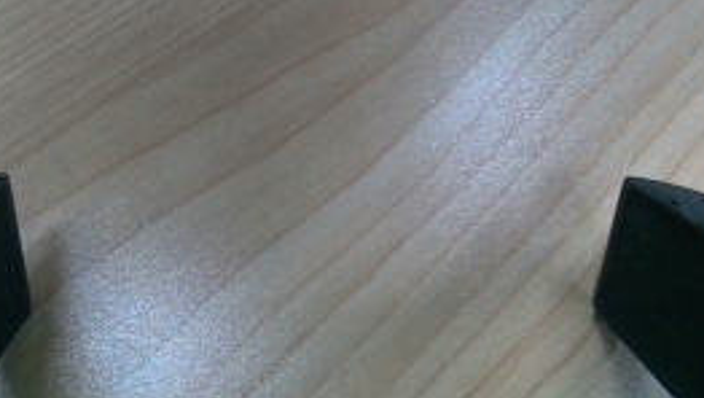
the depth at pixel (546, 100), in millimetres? 122 millimetres.
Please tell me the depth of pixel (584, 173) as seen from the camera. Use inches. 4.6 inches.
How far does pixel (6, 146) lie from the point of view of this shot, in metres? 0.102 metres.
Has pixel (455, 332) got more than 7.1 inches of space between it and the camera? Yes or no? No.
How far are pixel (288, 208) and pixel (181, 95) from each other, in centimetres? 3.2 centimetres.
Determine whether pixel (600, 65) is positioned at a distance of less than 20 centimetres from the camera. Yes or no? Yes.
